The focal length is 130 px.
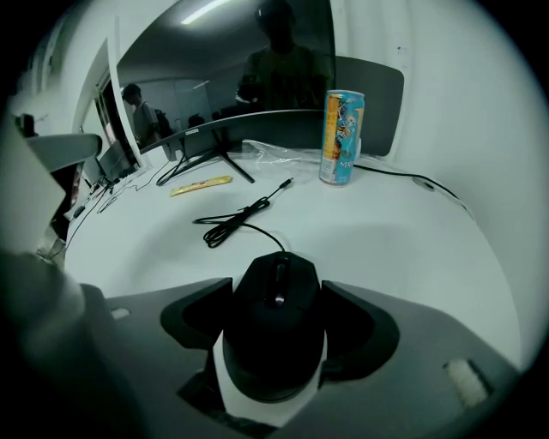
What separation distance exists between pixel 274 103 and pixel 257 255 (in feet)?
0.81

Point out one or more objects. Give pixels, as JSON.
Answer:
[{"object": "computer mouse", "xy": [272, 339]}]

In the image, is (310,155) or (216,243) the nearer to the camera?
(216,243)

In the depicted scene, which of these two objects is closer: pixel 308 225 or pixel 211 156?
pixel 308 225

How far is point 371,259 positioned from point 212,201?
0.24 meters

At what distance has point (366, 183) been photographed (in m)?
0.22

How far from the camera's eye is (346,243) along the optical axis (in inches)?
5.30

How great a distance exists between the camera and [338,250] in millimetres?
129

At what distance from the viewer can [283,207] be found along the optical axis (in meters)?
0.18

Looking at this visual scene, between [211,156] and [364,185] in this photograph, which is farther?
[211,156]

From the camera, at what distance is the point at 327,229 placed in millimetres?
150

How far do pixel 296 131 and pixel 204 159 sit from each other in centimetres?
27.7

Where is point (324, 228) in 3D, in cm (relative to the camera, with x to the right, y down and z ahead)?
(5.9, 1.4, 15.2)

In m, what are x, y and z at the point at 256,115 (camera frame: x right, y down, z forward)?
(-0.036, -0.191, 0.205)

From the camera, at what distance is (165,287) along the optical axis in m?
0.11

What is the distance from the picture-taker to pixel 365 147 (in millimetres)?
284

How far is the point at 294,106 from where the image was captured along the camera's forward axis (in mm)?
182

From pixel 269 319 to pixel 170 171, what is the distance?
20.70 inches
